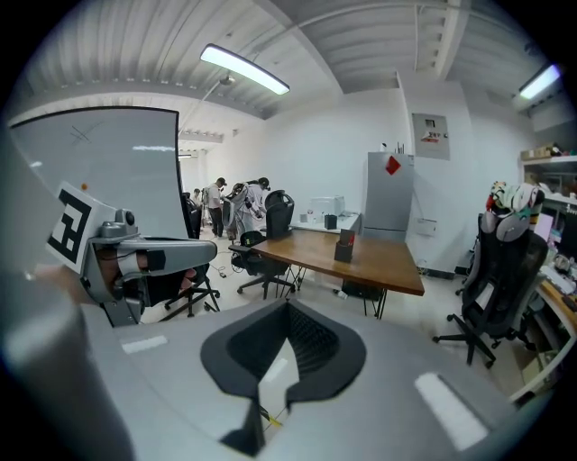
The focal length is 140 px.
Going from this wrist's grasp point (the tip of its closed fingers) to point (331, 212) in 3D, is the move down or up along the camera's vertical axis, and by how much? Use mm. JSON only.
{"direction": "up", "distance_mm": 244}

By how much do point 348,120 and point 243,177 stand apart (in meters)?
2.579

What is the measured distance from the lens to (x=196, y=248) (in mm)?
137

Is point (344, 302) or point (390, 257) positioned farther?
point (344, 302)

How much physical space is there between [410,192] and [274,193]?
145.5 centimetres

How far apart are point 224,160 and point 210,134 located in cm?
83.1

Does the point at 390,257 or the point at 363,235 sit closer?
the point at 390,257

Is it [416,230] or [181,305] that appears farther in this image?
[416,230]

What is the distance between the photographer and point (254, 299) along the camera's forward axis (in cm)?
138.9

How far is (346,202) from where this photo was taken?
2.081 metres

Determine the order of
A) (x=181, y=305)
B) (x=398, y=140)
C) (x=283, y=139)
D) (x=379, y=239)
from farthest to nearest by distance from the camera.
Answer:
1. (x=283, y=139)
2. (x=398, y=140)
3. (x=181, y=305)
4. (x=379, y=239)

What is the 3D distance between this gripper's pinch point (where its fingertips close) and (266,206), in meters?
1.033

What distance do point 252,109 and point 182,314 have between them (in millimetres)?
3487

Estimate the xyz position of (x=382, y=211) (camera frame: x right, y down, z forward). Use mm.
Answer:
(1042, -217, 1362)

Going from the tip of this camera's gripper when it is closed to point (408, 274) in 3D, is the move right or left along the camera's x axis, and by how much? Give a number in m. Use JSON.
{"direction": "right", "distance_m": 0.584}

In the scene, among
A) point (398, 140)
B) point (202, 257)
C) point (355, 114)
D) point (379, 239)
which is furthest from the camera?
point (355, 114)

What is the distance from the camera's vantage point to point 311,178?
7.565 ft

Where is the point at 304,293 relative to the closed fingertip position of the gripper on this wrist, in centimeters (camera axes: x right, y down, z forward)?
(16.4, 67.0, 135.2)

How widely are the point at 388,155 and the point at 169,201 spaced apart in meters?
1.956

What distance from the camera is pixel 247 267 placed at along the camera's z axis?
3.987 feet

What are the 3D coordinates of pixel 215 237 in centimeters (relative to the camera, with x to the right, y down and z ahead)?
(-196.8, 18.2, 329.7)

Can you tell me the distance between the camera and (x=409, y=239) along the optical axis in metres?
1.553

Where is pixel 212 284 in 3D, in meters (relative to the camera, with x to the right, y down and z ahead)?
(-1.028, 0.722, 1.585)

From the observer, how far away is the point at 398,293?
50.35 inches

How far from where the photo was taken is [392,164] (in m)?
1.176

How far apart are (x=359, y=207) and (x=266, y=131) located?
2428 millimetres

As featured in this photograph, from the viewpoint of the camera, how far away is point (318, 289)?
4.970ft
